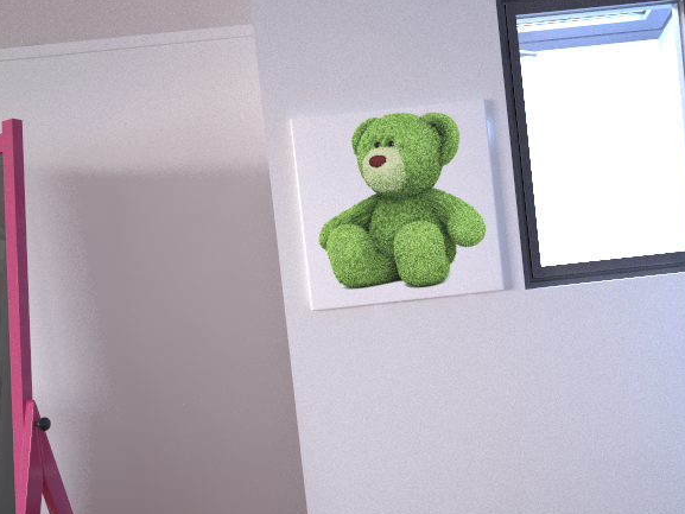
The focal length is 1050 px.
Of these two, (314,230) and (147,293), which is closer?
(314,230)

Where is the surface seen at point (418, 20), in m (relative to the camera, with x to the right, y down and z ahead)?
(0.18, -0.54, 2.45)

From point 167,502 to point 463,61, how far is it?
138cm

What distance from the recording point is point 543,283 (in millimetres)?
2477

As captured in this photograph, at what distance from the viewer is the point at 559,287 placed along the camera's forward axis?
8.01ft

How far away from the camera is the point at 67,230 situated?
2798mm

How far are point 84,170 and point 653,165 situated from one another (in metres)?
1.45

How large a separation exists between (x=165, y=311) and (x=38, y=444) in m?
0.67

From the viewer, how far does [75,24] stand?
8.88 ft

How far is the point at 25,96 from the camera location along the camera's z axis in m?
2.80

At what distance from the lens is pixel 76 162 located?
2.80 metres

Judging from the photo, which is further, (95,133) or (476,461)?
(95,133)

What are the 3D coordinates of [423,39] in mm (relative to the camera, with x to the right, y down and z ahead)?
(187, -499, 2451)

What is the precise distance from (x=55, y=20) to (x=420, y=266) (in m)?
1.11

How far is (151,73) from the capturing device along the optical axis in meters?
2.81

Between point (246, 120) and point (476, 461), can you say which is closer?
point (476, 461)

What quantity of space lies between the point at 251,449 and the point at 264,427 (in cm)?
7

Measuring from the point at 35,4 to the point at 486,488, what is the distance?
62.3 inches

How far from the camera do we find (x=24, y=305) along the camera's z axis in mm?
2235

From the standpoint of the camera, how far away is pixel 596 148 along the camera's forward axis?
2511mm

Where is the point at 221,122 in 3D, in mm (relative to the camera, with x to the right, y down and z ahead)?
(-318, -352, 2808)
